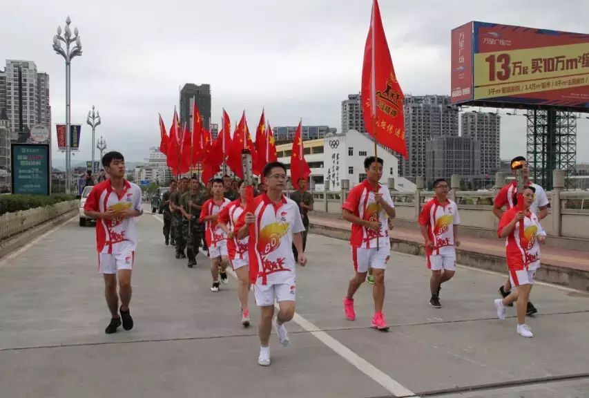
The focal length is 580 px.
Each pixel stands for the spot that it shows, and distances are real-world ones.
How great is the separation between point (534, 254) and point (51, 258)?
10.2 meters

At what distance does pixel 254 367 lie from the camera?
4.84m

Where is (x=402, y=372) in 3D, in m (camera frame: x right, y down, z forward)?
(0.88, 1.42, 4.73)

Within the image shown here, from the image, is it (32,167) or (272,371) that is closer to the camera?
(272,371)

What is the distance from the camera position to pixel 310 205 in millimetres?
11805

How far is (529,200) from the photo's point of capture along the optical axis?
6031 mm

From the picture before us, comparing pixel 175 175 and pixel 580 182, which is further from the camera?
pixel 580 182

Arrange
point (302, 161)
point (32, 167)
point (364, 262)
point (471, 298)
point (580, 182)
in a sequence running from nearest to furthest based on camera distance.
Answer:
point (364, 262)
point (471, 298)
point (302, 161)
point (32, 167)
point (580, 182)

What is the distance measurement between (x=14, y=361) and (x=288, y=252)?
2.53 meters

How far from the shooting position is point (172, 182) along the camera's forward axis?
47.2ft

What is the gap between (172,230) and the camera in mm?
14477

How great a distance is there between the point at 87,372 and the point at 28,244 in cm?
1224

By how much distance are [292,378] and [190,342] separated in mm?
1428

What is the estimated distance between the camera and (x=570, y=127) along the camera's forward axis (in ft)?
134

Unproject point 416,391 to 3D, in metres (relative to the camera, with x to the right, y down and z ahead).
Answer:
(0.91, 1.43, 4.30)

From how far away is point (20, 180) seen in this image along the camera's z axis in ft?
79.0

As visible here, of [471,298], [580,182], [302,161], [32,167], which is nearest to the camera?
[471,298]

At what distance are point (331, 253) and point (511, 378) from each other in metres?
9.52

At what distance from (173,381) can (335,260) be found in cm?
832

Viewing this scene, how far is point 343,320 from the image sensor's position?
6590 mm

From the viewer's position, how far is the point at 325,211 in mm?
31875

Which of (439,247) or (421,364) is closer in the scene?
(421,364)

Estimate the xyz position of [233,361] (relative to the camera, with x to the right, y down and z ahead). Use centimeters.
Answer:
(-53, 141, 499)
